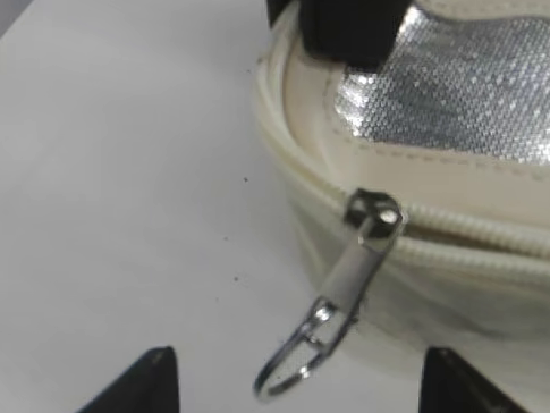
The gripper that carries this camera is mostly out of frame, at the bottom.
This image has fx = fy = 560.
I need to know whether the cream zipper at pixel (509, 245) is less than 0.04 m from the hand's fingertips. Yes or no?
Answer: no
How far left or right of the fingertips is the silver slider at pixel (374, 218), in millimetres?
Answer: About 14 mm right, I think.
